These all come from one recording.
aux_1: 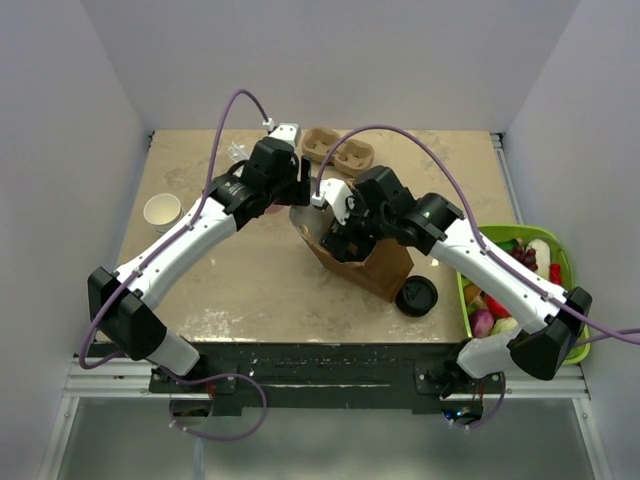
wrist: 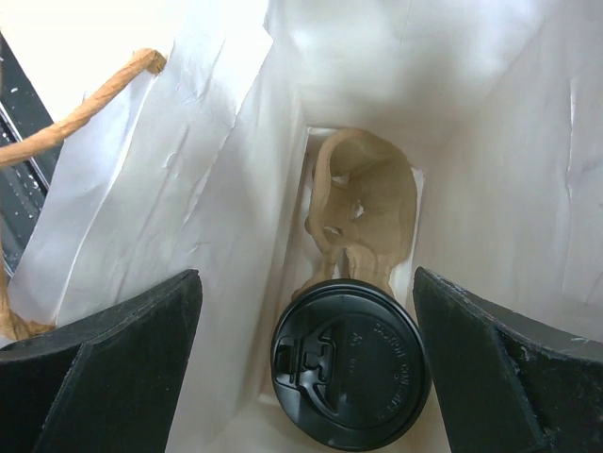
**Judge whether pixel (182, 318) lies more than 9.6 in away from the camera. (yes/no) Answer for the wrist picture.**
no

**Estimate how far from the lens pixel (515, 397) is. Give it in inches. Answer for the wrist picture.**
3.0

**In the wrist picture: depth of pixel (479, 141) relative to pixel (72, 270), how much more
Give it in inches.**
4.4

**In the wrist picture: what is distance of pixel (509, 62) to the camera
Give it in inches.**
6.9

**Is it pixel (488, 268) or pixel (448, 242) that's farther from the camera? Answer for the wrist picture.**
pixel (448, 242)

